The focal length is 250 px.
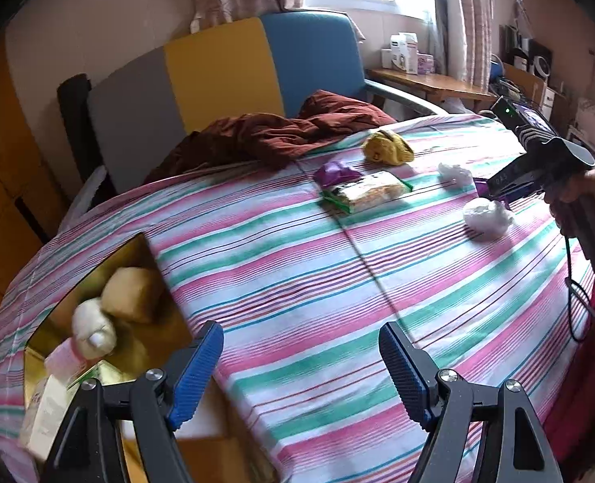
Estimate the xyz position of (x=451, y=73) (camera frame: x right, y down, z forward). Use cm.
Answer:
(96.7, -109.7, 108.0)

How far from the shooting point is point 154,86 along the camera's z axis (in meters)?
0.673

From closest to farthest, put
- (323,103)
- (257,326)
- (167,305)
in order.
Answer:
(257,326), (167,305), (323,103)

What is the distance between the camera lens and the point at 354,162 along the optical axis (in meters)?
0.383

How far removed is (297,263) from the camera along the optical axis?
0.816 feet

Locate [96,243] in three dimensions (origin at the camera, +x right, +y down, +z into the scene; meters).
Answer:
(-0.371, -0.003, 0.347)

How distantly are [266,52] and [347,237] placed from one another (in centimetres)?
85.2

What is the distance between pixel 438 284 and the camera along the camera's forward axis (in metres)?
0.210

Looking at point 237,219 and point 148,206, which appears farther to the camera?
point 148,206

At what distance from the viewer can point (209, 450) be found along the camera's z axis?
0.133 meters

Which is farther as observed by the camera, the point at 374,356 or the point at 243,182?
the point at 243,182

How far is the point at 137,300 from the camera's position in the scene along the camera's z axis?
20.1 centimetres

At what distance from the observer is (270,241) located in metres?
0.277

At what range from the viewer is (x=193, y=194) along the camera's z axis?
376 mm

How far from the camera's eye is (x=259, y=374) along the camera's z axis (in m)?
0.177

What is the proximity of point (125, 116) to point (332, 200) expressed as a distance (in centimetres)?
91.3

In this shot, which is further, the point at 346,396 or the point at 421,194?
the point at 421,194

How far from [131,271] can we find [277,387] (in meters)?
0.193

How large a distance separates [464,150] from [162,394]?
575mm

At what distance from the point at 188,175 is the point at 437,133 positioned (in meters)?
0.529

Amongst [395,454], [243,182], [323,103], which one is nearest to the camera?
[395,454]

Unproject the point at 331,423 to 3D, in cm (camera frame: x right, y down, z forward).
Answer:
(2.4, 13.0, 14.2)

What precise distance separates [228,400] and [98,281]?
0.708 ft
